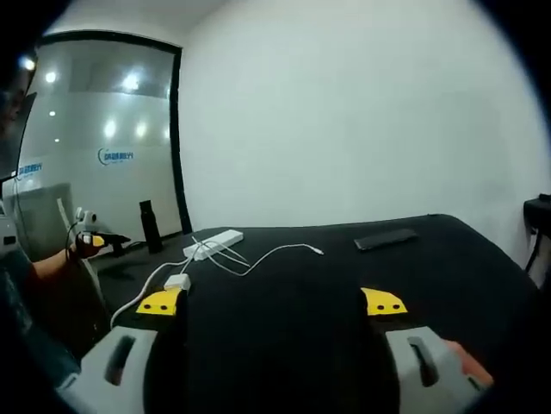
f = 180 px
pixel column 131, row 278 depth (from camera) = 35.7 centimetres
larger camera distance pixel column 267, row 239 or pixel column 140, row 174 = Pixel column 140, row 174
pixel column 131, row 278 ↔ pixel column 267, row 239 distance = 46.0 centimetres
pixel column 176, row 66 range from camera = 100.2 centimetres
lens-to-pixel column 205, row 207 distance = 103.2 centimetres
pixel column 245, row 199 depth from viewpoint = 86.6 centimetres
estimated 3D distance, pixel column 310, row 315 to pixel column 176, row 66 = 174.5 centimetres
